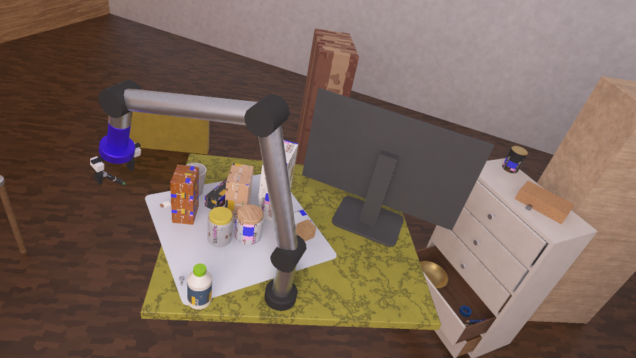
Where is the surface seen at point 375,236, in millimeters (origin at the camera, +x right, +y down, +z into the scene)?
(182, 185, 1341)

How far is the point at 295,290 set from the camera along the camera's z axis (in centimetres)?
108.8

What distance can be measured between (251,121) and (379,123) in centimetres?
51.0

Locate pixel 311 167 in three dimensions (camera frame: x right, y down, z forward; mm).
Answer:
(-22, -38, 1375)

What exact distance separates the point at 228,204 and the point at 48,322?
4.026 feet

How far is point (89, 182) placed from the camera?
259.7 centimetres

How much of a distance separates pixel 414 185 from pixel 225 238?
1.906 ft

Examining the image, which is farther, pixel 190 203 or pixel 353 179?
pixel 353 179

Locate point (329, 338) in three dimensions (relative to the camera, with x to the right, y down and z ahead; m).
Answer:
(0.053, 0.767, 2.023)

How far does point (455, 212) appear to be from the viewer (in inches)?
50.02

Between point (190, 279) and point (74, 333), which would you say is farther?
point (74, 333)

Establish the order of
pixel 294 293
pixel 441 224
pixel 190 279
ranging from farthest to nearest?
pixel 441 224 → pixel 294 293 → pixel 190 279

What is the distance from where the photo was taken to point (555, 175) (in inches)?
77.55

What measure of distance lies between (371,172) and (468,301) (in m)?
1.197

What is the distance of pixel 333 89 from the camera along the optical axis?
216.1cm

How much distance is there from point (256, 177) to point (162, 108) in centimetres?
65.1

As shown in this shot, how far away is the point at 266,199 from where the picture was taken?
1.283 metres

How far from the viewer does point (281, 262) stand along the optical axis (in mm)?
976

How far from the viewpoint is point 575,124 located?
1877mm

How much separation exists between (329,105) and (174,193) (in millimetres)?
510

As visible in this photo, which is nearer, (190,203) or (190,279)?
(190,279)

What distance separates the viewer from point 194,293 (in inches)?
39.32

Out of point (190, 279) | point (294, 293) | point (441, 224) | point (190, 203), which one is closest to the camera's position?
point (190, 279)
